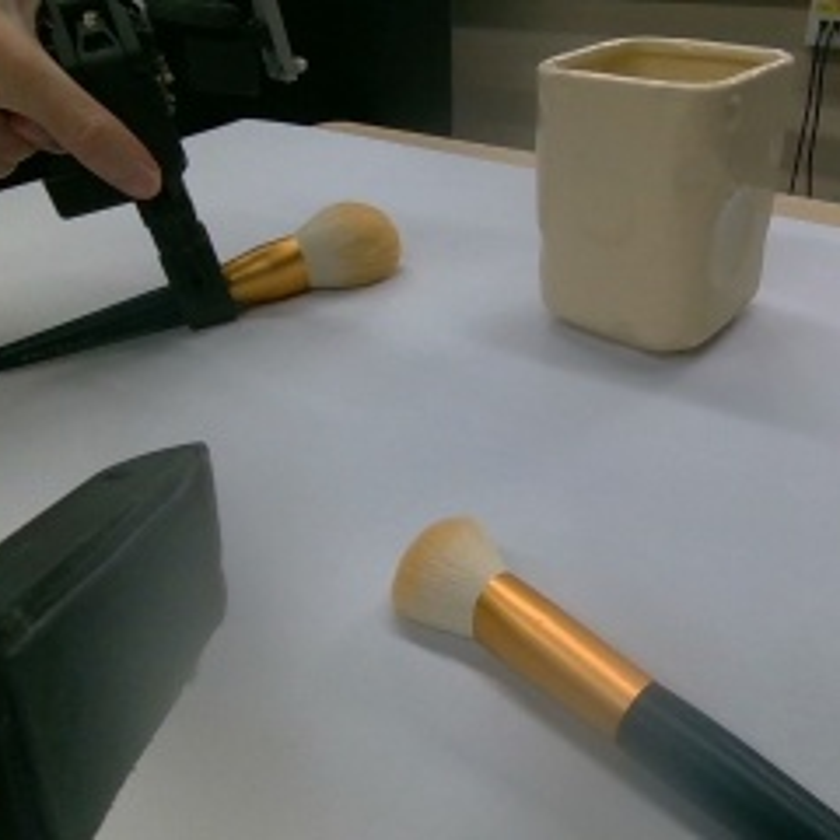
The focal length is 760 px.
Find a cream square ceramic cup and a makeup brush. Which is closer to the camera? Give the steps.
Cream square ceramic cup: pixel (659, 106), depth ≈ 26.0 cm
Makeup brush: pixel (344, 250), depth ≈ 37.7 cm
Comparison: 26.0 < 37.7
Closer to the camera: cream square ceramic cup
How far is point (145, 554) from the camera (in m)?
0.07
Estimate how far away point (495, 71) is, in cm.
170.7
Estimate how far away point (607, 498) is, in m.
0.25
